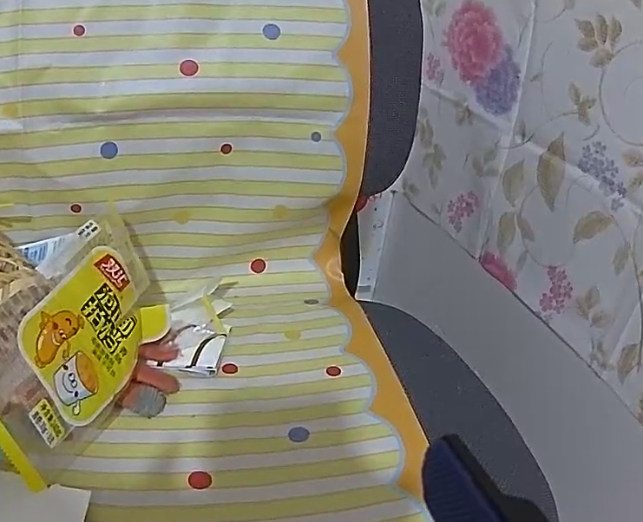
Prompt: Let me know the depth of the spot at (100, 196). In m, please.
Response: It's roughly 0.433 meters from the lens.

Prompt: What distance separates the spot at (53, 16) from the camera (m)?
Response: Looks like 0.368 meters.

Prompt: how about the spot at (501, 81), is it farther than 1.4 meters from the camera
Response: No.

Prompt: How much farther from the viewer is the spot at (514, 17) than the spot at (60, 33) (m)?
Response: 0.196 meters farther.

Prompt: The spot at (417, 428) is how far from the spot at (336, 298) (m)?
Response: I'd say 0.184 meters.

Prompt: Determine whether the spot at (336, 298) is positioned at a distance of less than 1.2 meters from the camera.
Response: Yes.

